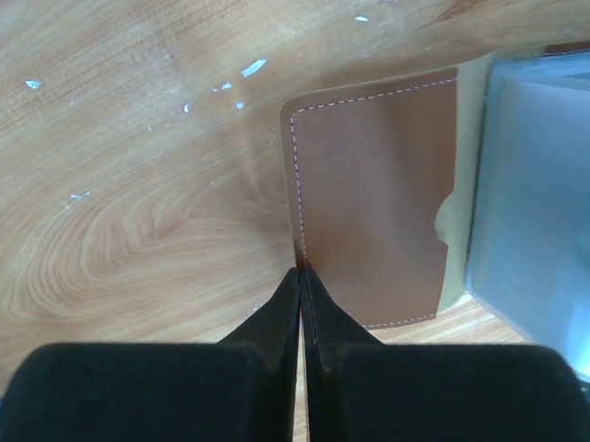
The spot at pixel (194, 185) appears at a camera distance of 0.150 meters.
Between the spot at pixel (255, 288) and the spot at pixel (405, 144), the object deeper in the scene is the spot at pixel (255, 288).
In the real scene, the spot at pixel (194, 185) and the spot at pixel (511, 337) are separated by 0.183 meters, point to point.
